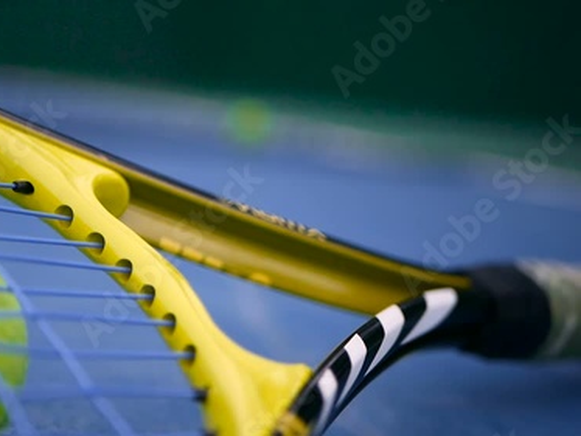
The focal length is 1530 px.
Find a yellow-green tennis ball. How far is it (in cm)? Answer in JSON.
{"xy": [249, 123], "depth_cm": 212.1}
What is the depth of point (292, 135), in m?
2.10
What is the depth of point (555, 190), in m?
1.95
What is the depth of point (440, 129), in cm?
212.9
